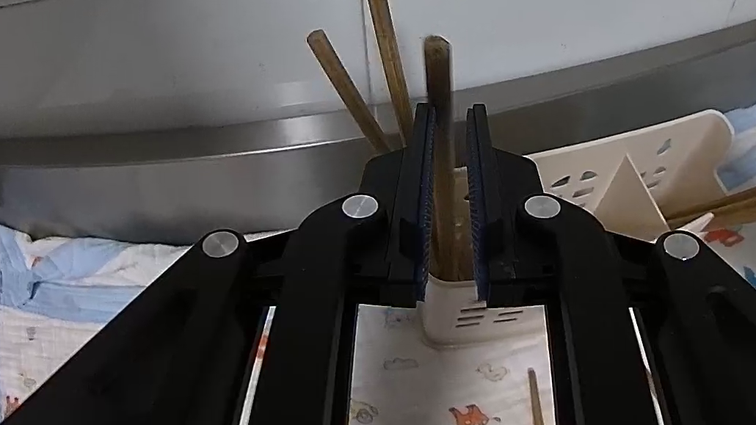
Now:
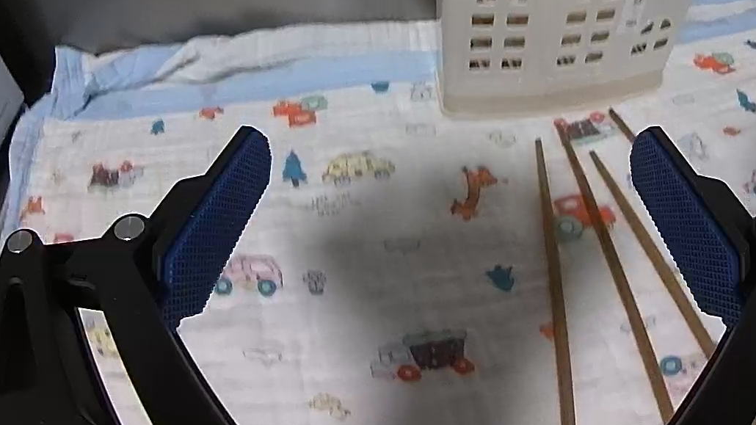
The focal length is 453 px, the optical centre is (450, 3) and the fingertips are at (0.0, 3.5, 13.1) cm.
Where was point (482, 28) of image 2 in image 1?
[472, 313]
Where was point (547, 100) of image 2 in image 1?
[541, 329]
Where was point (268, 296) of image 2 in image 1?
out of view
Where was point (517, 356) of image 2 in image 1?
out of view
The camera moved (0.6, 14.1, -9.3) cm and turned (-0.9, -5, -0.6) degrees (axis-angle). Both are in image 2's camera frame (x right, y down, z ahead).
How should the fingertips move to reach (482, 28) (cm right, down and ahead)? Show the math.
Same point in image 1: (472, 313)
Lens distortion: too large to triangulate
Depth ≈ 29.0 cm
Right of the camera = (x - centre x) × depth / focal length = (482 - 450) × 29.0 / 453 = 2.0 cm
Down from the camera = (y - centre y) × depth / focal length = (28 - 3) × 29.0 / 453 = 1.6 cm
Offset = (right, down, depth) - fingertips = (2.0, 1.6, 29.0) - (0.0, 3.5, 13.1) = (2.0, -1.9, 15.9) cm
Between the fingers? no
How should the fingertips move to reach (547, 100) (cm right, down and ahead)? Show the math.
Same point in image 1: (541, 329)
Lens distortion: too large to triangulate
Depth ≈ 33.3 cm
Right of the camera ≈ 7.3 cm
Down from the camera ≈ 7.4 cm
Offset = (right, down, depth) - fingertips = (7.3, 7.4, 33.3) - (0.0, 3.5, 13.1) = (7.3, 3.9, 20.2) cm
Between the fingers? no
